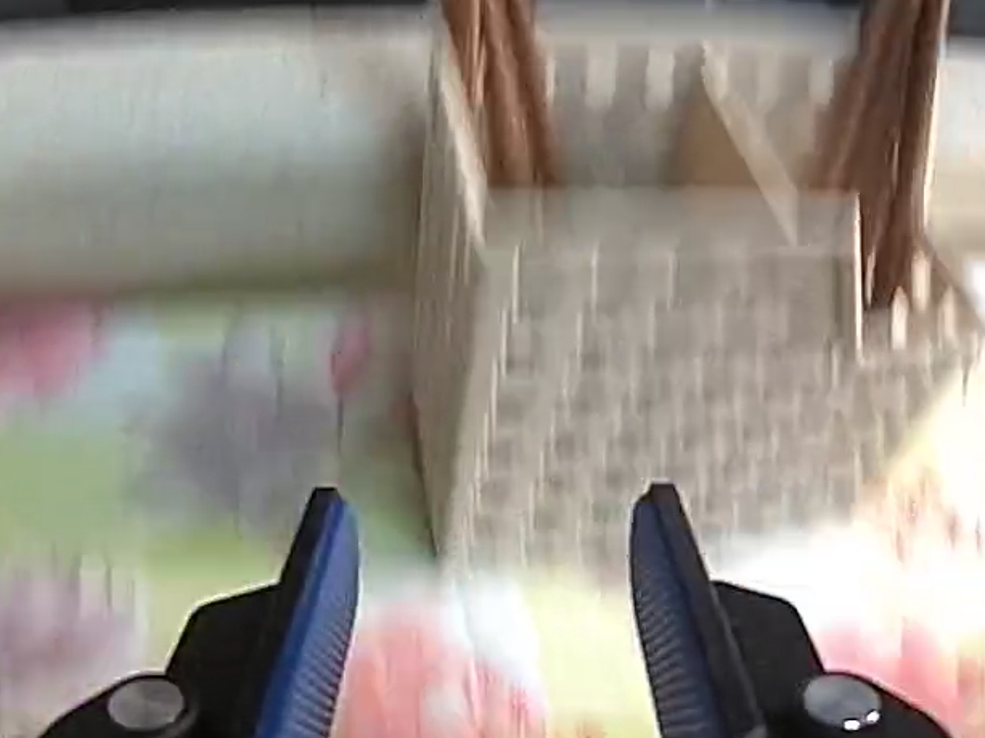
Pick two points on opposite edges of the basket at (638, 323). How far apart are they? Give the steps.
True span ≈ 13.3 cm
Opposite edges: (691, 515), (704, 49)
Span in the image = √((704 − 691)² + (515 − 49)²) = 466 px
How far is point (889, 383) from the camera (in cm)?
25.3
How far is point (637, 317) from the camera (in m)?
0.215
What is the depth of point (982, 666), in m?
0.285
